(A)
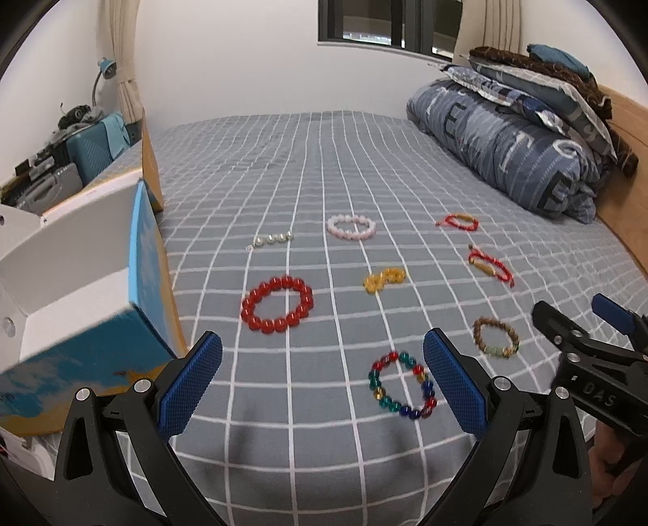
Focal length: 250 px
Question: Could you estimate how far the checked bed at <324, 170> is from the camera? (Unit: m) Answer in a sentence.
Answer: It's roughly 0.61 m from the lens.

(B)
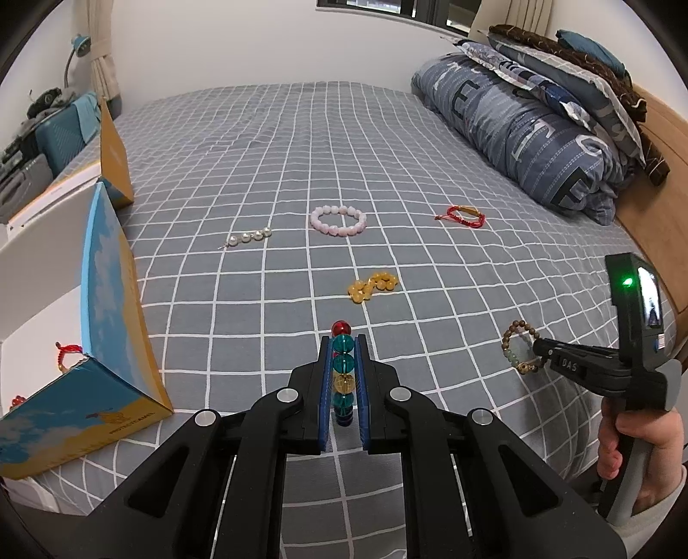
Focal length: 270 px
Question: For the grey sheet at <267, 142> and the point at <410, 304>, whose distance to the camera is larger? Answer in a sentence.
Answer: The grey sheet at <267, 142> is deeper.

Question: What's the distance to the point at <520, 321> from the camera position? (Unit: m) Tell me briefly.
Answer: 0.25 m.

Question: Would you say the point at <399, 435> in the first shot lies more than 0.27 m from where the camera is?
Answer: No.

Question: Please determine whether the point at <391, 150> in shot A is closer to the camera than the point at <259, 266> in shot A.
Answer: No.

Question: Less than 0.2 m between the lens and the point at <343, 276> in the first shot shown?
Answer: No.

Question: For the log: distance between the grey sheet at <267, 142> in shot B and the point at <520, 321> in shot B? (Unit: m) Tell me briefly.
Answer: About 0.62 m, straight-line.

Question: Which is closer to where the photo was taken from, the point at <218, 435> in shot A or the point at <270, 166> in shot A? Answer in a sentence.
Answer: The point at <218, 435> in shot A is nearer.

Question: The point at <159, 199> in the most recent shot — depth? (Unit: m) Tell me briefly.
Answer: 0.36 m from the camera.

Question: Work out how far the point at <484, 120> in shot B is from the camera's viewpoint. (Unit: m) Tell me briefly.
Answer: About 0.58 m from the camera.

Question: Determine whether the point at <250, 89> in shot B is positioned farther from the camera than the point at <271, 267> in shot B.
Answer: Yes.

